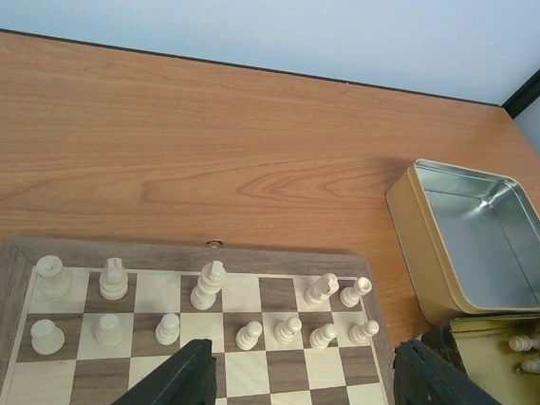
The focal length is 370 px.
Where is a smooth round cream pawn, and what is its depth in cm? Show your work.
Location: (47, 336)
Edge pixels: (31, 337), (64, 337)
Size in the image = 64 - 31 = 33 px
Physical size ~ 1.9 cm
Depth = focal length * physical size / size in the image = 370 * 1.9 / 33 = 21.3 cm
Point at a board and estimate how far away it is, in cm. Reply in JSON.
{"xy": [300, 389], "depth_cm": 26.9}
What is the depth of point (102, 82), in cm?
38.2
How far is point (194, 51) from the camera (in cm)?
48.1
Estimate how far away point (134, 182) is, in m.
0.334
